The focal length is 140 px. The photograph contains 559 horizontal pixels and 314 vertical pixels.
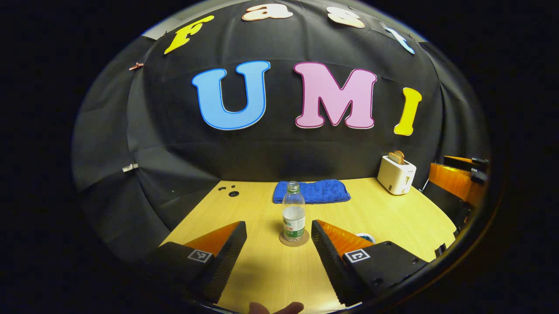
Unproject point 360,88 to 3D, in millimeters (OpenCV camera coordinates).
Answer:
(314, -329, 437)

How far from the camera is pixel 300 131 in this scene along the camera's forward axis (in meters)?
0.550

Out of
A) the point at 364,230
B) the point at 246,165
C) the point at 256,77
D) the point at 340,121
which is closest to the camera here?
the point at 364,230

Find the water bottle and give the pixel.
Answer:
(293, 213)

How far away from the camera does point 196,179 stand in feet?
2.269

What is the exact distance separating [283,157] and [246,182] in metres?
0.282

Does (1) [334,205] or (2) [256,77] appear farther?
(1) [334,205]

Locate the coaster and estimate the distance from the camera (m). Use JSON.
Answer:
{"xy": [295, 244], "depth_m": 0.355}

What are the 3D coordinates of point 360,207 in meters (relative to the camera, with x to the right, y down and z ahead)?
(0.329, 0.226, 0.496)

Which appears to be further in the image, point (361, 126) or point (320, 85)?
point (361, 126)

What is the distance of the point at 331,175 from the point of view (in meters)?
0.689

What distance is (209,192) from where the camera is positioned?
718 mm

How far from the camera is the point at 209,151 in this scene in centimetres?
60.7

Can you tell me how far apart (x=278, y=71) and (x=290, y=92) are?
0.106m

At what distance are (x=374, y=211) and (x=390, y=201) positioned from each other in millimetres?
134

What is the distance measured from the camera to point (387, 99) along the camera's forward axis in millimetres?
450

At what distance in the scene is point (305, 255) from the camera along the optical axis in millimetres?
309

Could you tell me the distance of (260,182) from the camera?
0.748 m

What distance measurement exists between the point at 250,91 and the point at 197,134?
1.089ft

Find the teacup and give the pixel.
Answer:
(366, 237)
